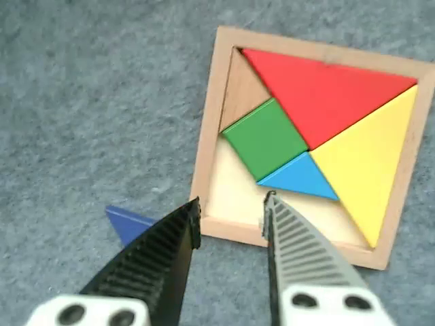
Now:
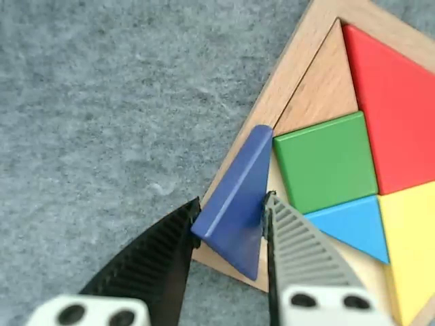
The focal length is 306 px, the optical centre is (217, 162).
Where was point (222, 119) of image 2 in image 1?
[187, 130]
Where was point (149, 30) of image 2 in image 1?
[124, 90]
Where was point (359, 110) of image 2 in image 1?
[271, 97]
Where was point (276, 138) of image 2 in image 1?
[223, 132]
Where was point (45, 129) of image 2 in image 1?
[76, 170]
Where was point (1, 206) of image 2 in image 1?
[61, 230]
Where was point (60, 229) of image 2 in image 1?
[102, 237]
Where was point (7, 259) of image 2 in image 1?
[73, 268]
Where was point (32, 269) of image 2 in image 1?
[90, 271]
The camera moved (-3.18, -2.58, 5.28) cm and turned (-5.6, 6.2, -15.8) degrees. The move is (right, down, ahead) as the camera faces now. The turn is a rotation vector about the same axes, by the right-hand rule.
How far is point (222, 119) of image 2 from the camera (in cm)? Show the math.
Match in image 1: (187, 130)
Lens distortion: small
With the camera's turn undone = (187, 130) rotated by (5.6, -6.2, 15.8) degrees = (167, 87)
Disparity in x = 167 - 222 = -55 px
Pixels from centre = 167 - 217 = -50 px
Depth = (focal length * move right - pixels from centre * move ahead) / disparity = (306 * (-3.18) - (-50) * 5.28) / (-55) = (-973.08 - (-264)) / (-55) = -709.08 / (-55) = 12.9 cm
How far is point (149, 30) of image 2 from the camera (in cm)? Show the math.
Match in image 1: (124, 90)
Lens distortion: small
With the camera's turn undone = (124, 90) rotated by (5.6, -6.2, 15.8) degrees = (113, 25)
Disparity in x = 113 - 149 = -36 px
Pixels from centre = 113 - 217 = -104 px
Depth = (focal length * move right - pixels from centre * move ahead) / disparity = (306 * (-3.18) - (-104) * 5.28) / (-36) = (-973.08 - (-549.12)) / (-36) = -423.96 / (-36) = 11.8 cm
